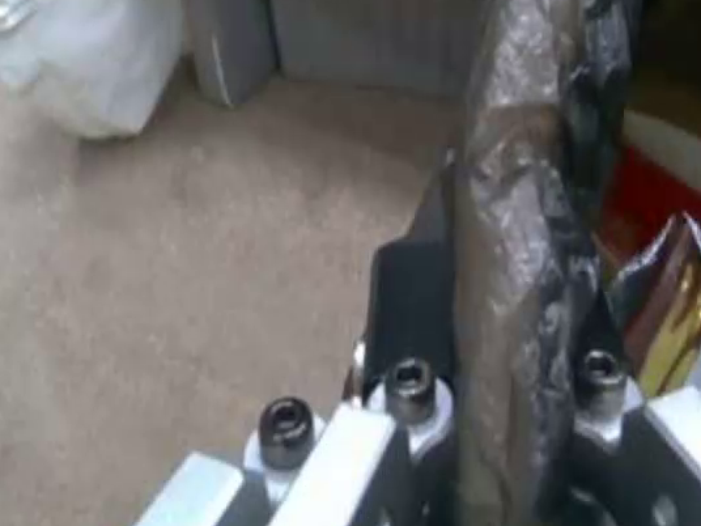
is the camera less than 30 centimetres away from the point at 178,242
Nope.
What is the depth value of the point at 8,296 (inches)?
The point at 8,296 sits about 28.3 inches away.
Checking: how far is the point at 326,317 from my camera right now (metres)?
Close to 0.686 metres.
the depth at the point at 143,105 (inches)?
It's roughly 31.7 inches from the lens.
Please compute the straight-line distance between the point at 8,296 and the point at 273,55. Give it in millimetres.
roughly 381 millimetres
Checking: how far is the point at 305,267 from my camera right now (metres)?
It's about 0.719 metres away.
